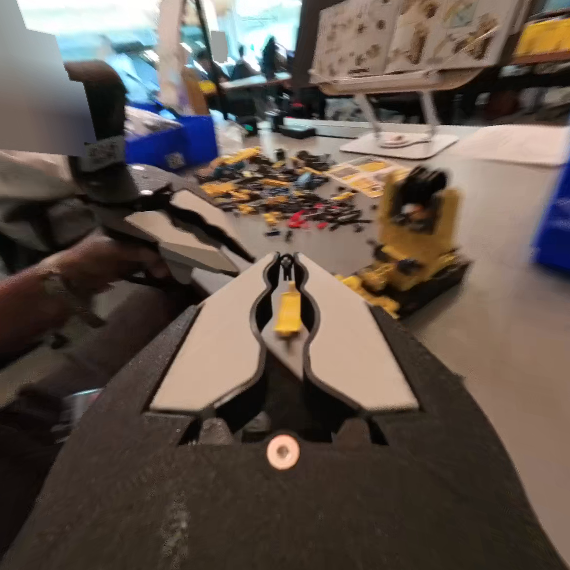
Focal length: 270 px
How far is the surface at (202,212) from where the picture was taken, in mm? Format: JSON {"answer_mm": 248}
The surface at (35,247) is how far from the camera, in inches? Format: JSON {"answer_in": 42.7}
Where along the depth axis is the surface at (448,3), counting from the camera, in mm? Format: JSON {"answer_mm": 405}
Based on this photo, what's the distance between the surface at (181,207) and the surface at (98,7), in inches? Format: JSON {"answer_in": 266.9}
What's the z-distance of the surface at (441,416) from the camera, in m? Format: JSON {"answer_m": 0.062}
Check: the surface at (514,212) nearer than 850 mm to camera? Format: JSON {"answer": true}
